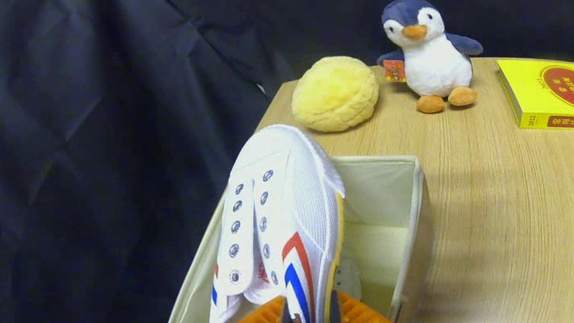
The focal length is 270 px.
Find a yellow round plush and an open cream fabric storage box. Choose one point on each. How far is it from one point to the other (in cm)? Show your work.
Yellow round plush: at (335, 93), depth ≈ 42.1 cm
Open cream fabric storage box: at (415, 224), depth ≈ 17.4 cm
Offset across the image ≈ 20.9 cm
Depth offset = 42.1 - 17.4 = 24.7 cm
Straight-line distance = √(offset across the image² + depth offset²) = √(20.9² + 24.7²) = 32.4 cm
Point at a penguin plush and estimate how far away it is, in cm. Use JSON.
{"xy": [429, 57], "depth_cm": 35.9}
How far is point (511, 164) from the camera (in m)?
0.305
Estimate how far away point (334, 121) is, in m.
0.454
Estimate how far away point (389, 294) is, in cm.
28.4
